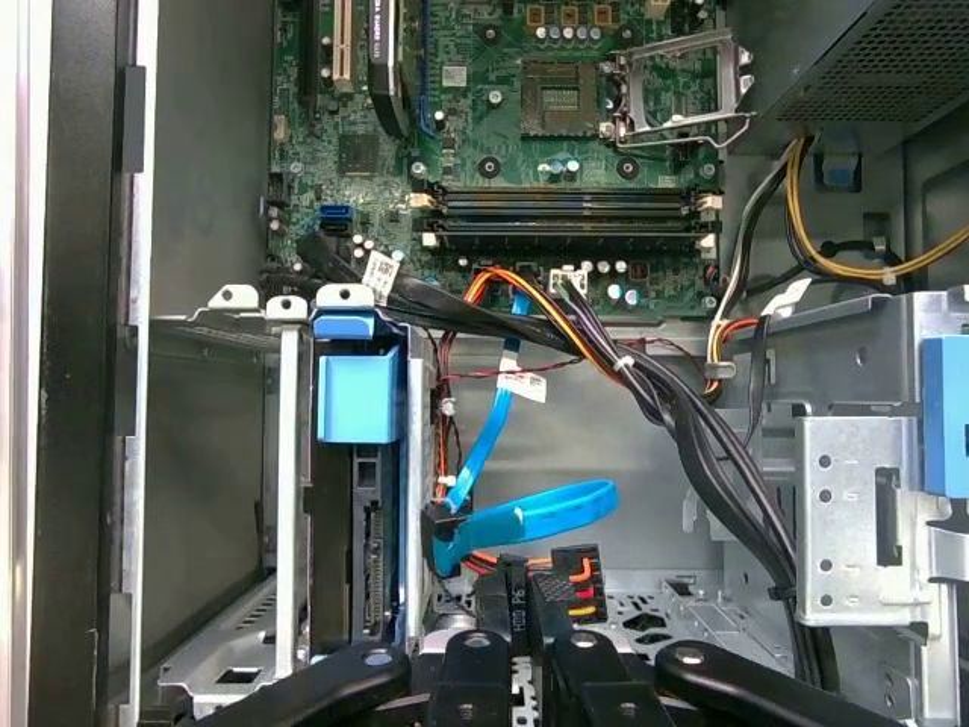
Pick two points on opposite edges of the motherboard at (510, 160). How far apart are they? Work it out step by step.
Physical size ≈ 24.2 cm
Opposite edges: (271, 160), (718, 160)
Apparent size = 718 - 271 = 447 px
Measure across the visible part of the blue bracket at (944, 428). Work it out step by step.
Physical size ≈ 4.4 cm
Opposite edges: (944, 336), (944, 496)
Apparent size = 496 - 336 = 160 px
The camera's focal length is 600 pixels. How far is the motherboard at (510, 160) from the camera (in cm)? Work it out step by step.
Distance from the camera = focal length * physical size / apparent size = 600 * 24.2 / 447 = 32.5 cm
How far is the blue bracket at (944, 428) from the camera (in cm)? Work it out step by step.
Distance from the camera = focal length * physical size / apparent size = 600 * 4.4 / 160 = 16.5 cm
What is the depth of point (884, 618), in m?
0.172
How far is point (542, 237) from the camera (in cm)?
29.6
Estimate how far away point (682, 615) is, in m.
0.288
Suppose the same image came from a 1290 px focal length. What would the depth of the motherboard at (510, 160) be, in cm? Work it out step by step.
Distance from the camera = focal length * physical size / apparent size = 1290 * 24.2 / 447 = 69.8 cm
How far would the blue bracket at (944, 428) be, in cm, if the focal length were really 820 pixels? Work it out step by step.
Distance from the camera = focal length * physical size / apparent size = 820 * 4.4 / 160 = 22.6 cm
